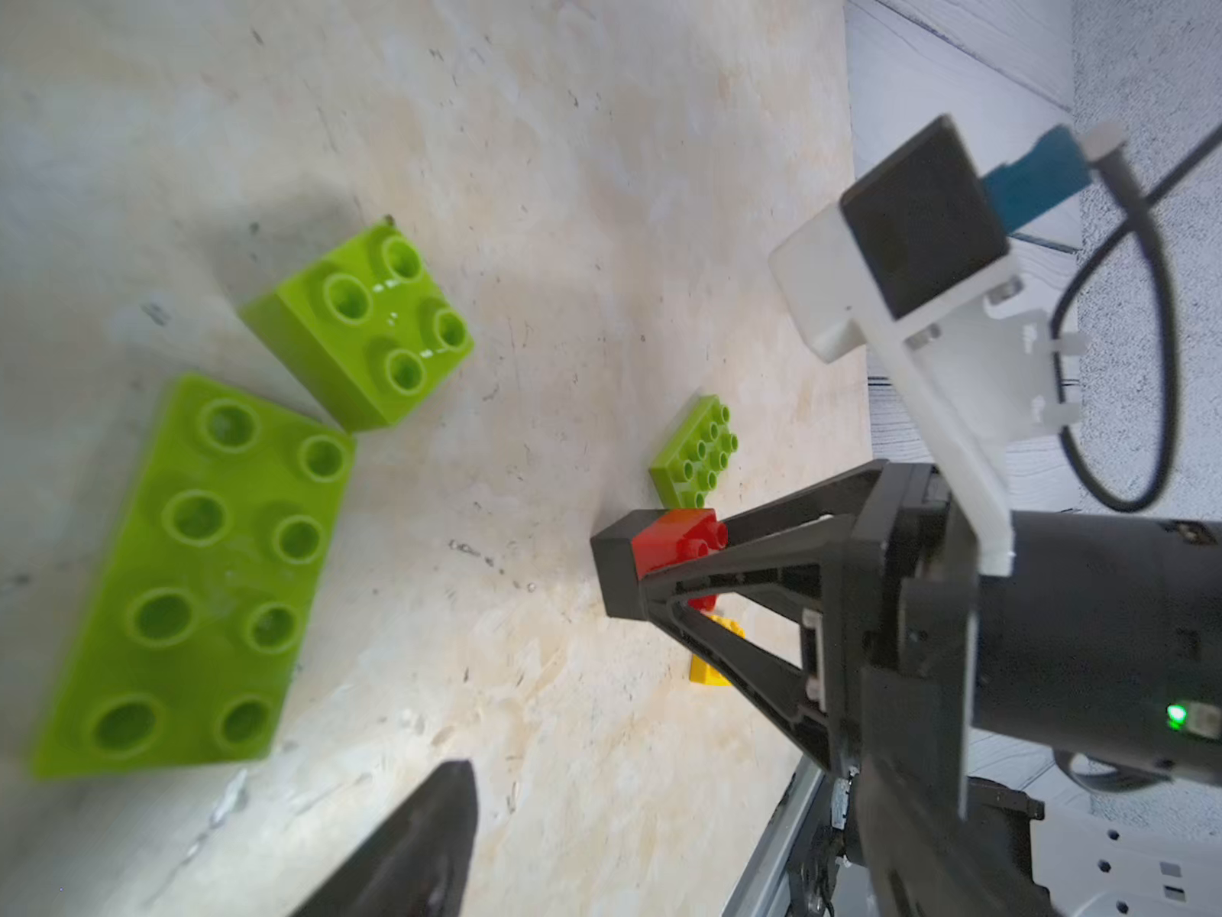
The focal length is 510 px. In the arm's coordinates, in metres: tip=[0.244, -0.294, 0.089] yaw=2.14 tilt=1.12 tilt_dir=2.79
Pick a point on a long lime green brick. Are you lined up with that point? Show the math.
Long lime green brick: pixel (178, 673)
Spot straight below the gripper: (422, 712)
Gap right in the image ≈ -0.052 m
Gap up in the image ≈ 0.020 m
Image right, in the arm's axes = (cos(yaw), sin(yaw)) = (cos(2.14), sin(2.14)) = (-0.539, 0.842)
Image up, in the arm's axes = (-sin(yaw), cos(yaw)) = (-0.842, -0.539)
Move = gap right × image right + gap up × image up = -0.052 × (-0.539, 0.842) + 0.020 × (-0.842, -0.539) = (0.011, -0.055) m
Goal = tip + move = (0.244, -0.294) + (0.011, -0.055) = (0.255, -0.349) m
Length of the move = √(0.011² + (-0.055)²) = 0.056 m
Lined up (within 0.02 m)? 0.056 ≥ 0.02, so no
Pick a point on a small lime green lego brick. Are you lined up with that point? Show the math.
Small lime green lego brick: pixel (693, 460)
Spot straight below the gripper: (422, 712)
Gap right in the image ≈ 0.123 m
Gap up in the image ≈ 0.076 m
Image right, in the arm's axes = (cos(yaw), sin(yaw)) = (cos(2.14), sin(2.14)) = (-0.539, 0.842)
Image up, in the arm's axes = (-sin(yaw), cos(yaw)) = (-0.842, -0.539)
Move = gap right × image right + gap up × image up = 0.123 × (-0.539, 0.842) + 0.076 × (-0.842, -0.539) = (-0.130, 0.063) m
Goal = tip + move = (0.244, -0.294) + (-0.130, 0.063) = (0.114, -0.231) m
Length of the move = √((-0.130)² + 0.063²) = 0.144 m
Lined up (within 0.02 m)? 0.144 ≥ 0.02, so no
